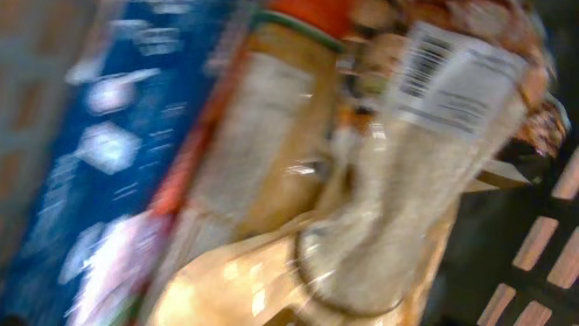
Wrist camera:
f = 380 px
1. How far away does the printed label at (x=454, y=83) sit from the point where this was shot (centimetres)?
Roughly 16.7 cm from the viewpoint.
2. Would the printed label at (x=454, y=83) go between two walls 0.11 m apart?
yes
